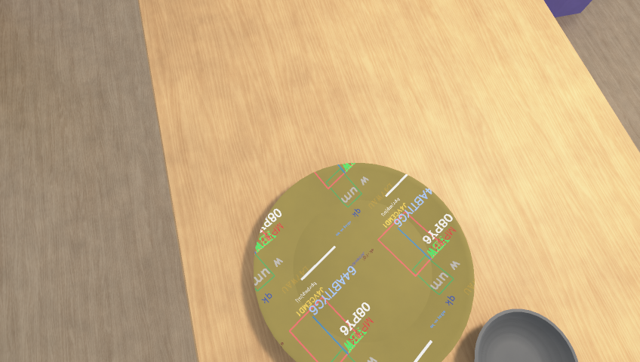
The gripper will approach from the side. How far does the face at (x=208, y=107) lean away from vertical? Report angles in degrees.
90
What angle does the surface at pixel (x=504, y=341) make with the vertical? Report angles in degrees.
90
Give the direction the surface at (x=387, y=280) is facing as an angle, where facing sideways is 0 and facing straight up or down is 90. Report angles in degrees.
90
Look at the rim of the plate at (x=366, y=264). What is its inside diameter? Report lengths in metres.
0.23
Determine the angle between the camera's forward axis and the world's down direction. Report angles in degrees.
23
